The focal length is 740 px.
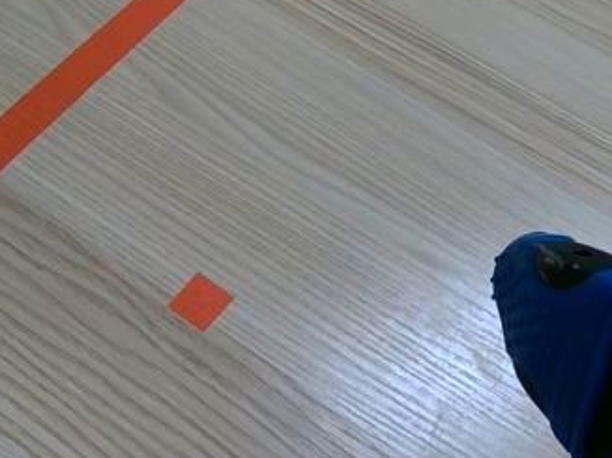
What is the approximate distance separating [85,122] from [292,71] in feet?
0.342

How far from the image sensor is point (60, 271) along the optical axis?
301 mm

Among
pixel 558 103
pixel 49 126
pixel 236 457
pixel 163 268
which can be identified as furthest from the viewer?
pixel 558 103

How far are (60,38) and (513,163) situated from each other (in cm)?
23.0

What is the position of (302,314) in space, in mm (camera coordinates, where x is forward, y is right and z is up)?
(307, -2, -36)

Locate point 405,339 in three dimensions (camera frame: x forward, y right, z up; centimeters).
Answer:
(30.9, 4.2, -4.7)

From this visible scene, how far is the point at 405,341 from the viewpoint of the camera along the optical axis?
0.308 m

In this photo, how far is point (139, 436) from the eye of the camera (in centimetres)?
27.5

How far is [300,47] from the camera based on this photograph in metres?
0.375

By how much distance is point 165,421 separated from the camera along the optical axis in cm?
27.9

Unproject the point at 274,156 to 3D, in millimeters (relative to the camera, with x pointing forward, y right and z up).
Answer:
(343, -15, 34)

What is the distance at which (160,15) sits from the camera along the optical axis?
14.67 inches

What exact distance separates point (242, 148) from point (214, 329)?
90 mm

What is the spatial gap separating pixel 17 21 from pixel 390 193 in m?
0.201

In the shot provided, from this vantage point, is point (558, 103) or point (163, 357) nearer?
point (163, 357)

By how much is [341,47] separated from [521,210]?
0.403 feet

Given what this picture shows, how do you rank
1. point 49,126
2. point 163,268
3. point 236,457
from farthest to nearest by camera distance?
point 49,126, point 163,268, point 236,457

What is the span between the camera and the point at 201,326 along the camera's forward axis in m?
0.299

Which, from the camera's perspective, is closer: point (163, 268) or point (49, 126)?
point (163, 268)

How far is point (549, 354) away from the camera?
10.6 cm

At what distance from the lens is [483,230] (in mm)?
339

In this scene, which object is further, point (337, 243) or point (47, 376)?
point (337, 243)

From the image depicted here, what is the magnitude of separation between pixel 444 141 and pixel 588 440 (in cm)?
27.1
